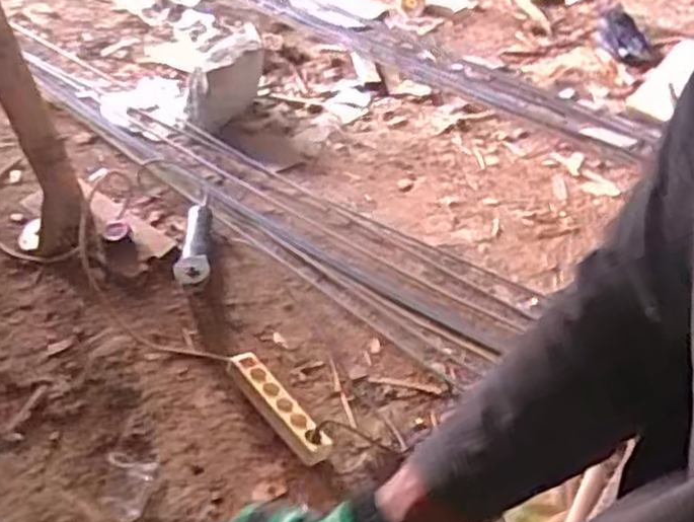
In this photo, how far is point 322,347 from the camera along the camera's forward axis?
5.238 feet

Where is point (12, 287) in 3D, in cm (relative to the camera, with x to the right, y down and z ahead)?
(-71.6, 5.6, 168.7)

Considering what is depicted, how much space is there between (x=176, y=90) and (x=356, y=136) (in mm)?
535

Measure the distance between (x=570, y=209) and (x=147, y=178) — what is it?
1.015 m

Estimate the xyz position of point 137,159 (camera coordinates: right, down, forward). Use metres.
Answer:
(-0.523, -0.253, 1.946)

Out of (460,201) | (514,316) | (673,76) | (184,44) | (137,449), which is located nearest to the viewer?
(137,449)

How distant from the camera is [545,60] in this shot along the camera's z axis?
7.279ft

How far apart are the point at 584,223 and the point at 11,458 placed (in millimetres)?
1279

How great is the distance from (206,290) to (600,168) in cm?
98.6

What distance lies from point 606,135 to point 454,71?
475 millimetres

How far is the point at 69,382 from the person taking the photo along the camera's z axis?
155.3 centimetres

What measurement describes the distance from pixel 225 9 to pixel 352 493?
158.6 cm

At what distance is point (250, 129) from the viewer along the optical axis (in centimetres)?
207.1

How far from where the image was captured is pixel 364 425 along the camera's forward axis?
146.4cm

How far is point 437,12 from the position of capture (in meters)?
2.434

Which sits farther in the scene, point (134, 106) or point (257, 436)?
point (134, 106)

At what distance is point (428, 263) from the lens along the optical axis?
171.0cm

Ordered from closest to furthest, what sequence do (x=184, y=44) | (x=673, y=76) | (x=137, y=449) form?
(x=137, y=449) < (x=673, y=76) < (x=184, y=44)

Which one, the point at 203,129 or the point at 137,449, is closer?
the point at 137,449

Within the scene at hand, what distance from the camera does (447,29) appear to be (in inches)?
93.66

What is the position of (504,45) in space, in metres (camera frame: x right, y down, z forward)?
(0.465, -0.639, 2.297)

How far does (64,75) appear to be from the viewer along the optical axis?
2.146 metres
